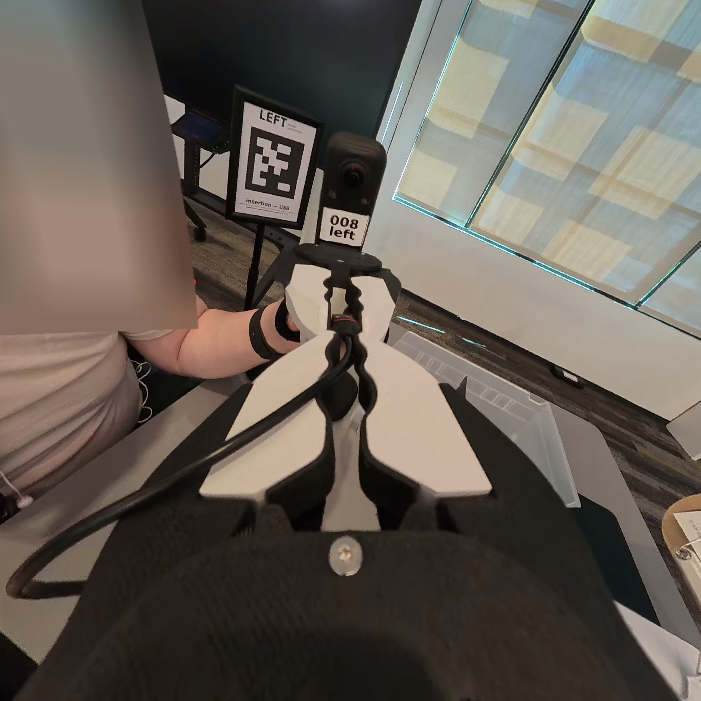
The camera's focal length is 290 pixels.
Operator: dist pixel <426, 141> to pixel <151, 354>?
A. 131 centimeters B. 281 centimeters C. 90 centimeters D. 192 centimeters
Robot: B
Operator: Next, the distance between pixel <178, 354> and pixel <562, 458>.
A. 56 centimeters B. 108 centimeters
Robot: A
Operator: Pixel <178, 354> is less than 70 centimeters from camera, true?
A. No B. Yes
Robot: B
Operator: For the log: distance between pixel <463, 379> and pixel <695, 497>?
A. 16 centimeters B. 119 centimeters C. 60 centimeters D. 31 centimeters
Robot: D
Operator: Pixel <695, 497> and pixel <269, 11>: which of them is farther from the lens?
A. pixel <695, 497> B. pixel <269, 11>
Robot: B
